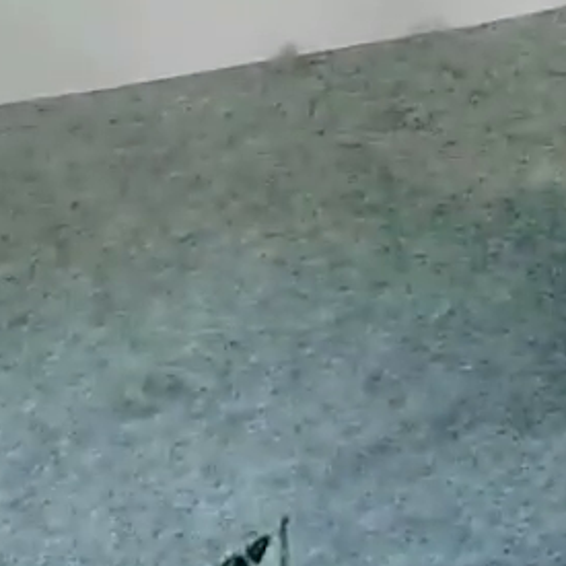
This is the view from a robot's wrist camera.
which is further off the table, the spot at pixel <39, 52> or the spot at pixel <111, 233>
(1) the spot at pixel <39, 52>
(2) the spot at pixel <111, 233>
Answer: 1
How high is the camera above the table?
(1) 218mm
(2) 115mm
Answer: 1
